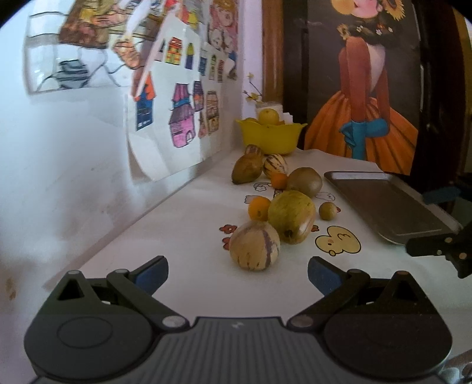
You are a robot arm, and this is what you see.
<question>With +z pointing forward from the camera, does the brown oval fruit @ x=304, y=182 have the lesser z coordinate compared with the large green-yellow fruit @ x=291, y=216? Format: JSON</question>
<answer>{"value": "no"}</answer>
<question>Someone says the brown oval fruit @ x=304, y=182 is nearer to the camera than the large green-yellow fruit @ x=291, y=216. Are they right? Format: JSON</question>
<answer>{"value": "no"}</answer>
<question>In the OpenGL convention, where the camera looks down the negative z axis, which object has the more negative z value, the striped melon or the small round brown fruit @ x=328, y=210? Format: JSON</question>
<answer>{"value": "the small round brown fruit"}</answer>
